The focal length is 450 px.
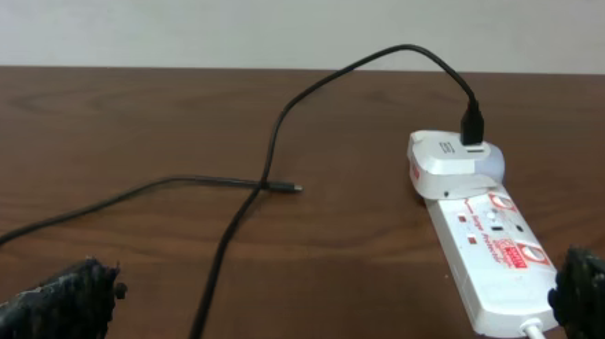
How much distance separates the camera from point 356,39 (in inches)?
23.12

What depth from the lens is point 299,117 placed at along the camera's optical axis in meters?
0.51

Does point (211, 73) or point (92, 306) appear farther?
point (211, 73)

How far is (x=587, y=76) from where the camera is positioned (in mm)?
615

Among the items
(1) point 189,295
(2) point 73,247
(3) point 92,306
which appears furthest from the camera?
(2) point 73,247

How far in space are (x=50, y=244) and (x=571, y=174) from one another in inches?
17.91

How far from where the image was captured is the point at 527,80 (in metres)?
0.60

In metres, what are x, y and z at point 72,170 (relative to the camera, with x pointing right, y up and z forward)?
(-0.212, -0.001, 0.421)

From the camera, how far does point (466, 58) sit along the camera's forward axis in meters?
0.60

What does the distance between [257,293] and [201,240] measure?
0.223 ft

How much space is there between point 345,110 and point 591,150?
268 millimetres

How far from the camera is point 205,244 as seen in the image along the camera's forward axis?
0.34 m

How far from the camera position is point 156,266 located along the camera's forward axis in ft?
1.07

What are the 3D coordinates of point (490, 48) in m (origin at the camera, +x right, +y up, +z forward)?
(0.260, 0.167, 0.594)

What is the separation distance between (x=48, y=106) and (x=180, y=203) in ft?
0.84

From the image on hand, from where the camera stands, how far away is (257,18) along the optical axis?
0.57 m

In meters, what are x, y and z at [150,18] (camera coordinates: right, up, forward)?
(-0.196, 0.195, 0.571)

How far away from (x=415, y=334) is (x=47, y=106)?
1.538 ft

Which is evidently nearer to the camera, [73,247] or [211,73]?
[73,247]

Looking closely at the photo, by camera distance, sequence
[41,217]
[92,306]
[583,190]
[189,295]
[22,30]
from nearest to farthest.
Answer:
[92,306], [189,295], [41,217], [583,190], [22,30]

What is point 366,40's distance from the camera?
587mm

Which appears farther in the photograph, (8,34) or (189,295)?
(8,34)

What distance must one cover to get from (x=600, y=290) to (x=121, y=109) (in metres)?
0.52
